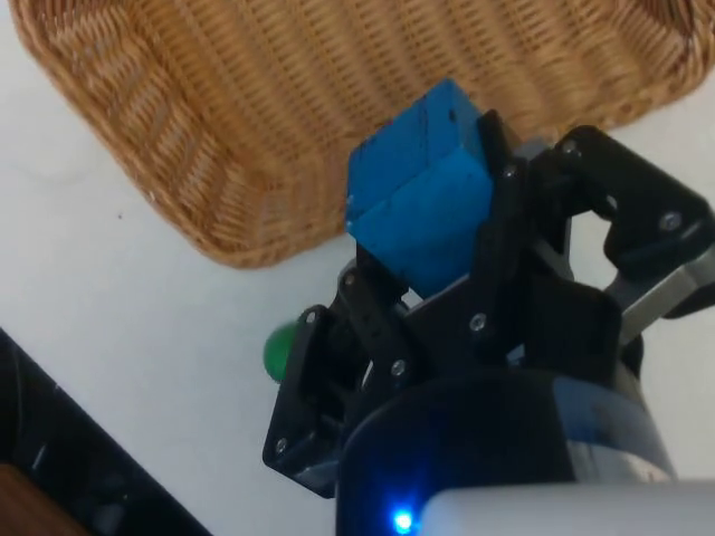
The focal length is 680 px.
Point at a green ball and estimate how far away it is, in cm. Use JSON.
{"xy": [276, 351], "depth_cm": 47.8}
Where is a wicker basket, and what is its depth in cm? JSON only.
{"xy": [231, 105], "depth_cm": 39.4}
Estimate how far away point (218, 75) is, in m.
0.385
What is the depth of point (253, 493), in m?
0.630
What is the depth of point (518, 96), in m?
0.354
